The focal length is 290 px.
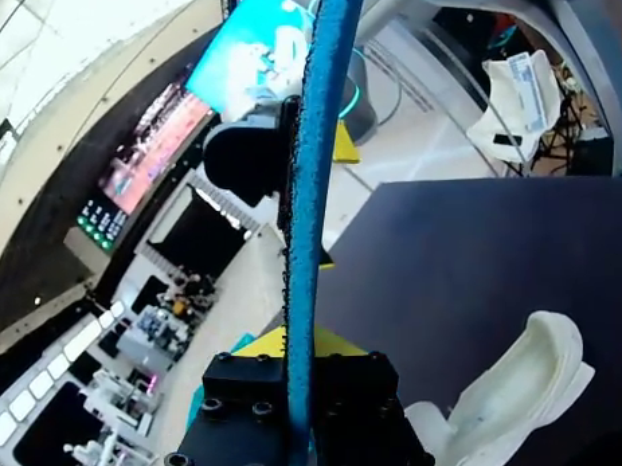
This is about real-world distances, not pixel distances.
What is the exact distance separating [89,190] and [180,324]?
158.88 inches

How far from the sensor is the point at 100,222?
18.436 feet

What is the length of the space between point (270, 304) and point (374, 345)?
3.45 m

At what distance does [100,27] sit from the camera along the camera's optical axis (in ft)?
9.44

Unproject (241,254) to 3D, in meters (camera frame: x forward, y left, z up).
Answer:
(7.362, 1.842, -0.579)

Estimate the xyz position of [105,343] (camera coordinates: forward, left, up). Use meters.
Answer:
(5.266, 4.997, -2.807)

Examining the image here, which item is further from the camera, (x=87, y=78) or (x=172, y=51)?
(x=172, y=51)

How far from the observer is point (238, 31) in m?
1.18

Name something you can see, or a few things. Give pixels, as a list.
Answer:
- insole (309, 157)

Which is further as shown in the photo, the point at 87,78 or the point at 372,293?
the point at 87,78

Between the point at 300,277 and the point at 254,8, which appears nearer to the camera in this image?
the point at 300,277

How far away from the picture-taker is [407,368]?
16.09 inches

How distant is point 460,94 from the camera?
1615mm

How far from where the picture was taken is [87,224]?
5512 millimetres

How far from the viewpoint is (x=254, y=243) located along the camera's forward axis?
285.94 inches

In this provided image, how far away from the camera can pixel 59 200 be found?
445.4 centimetres

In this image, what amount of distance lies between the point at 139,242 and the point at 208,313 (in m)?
2.50

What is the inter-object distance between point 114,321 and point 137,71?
5.92m
